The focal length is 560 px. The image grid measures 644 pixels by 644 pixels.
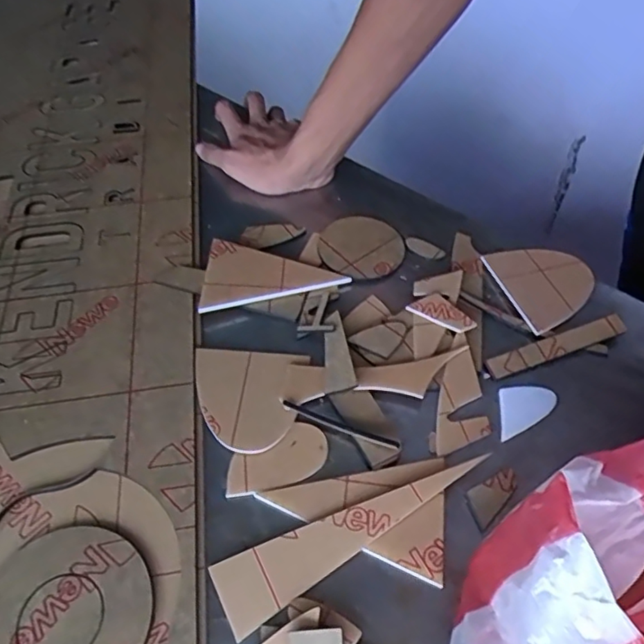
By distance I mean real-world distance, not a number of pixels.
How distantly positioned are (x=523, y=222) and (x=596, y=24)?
1.300 feet

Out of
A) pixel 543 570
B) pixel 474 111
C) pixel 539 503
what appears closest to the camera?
pixel 543 570

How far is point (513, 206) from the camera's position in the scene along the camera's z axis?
1.200m

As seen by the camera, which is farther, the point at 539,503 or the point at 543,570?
the point at 539,503

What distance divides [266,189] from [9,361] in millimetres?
256

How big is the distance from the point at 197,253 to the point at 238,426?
16.5 centimetres

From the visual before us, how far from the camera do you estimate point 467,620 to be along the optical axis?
10.95 inches

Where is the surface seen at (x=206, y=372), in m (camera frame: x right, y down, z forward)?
(-0.081, 0.035, 0.391)

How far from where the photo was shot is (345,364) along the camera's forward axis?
1.262ft

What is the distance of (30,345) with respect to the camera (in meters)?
0.408

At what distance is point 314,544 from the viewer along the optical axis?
321 mm

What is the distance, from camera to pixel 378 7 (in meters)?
0.382

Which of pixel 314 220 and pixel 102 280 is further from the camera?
pixel 314 220

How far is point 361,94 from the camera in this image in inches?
16.86

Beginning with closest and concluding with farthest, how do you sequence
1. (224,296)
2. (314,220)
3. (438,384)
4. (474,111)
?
(438,384) < (224,296) < (314,220) < (474,111)

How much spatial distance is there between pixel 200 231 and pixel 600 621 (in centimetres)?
39.1

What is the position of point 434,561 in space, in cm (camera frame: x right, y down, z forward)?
(6.4, 13.6, 31.6)

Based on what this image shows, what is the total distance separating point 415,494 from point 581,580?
0.393 ft

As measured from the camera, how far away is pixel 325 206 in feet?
1.680

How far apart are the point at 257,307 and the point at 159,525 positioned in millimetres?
173

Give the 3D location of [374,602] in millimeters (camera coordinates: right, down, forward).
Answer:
(29, 156, 308)

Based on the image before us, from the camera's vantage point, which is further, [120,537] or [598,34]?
[598,34]

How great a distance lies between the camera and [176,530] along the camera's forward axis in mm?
325
